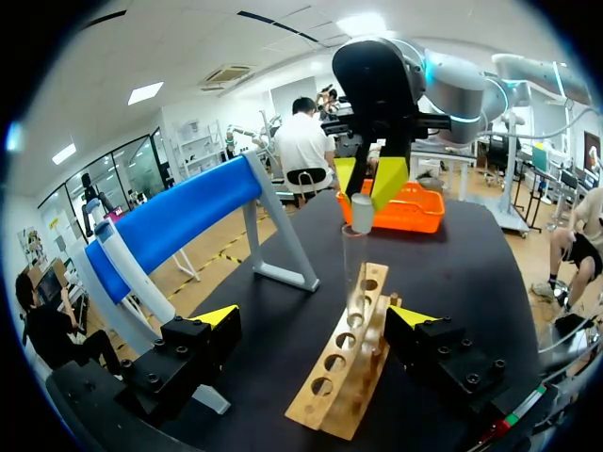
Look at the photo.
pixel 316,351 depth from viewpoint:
0.3 metres
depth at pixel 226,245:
2.2 metres
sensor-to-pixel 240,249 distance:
2.0 metres
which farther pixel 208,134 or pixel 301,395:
Pixel 208,134
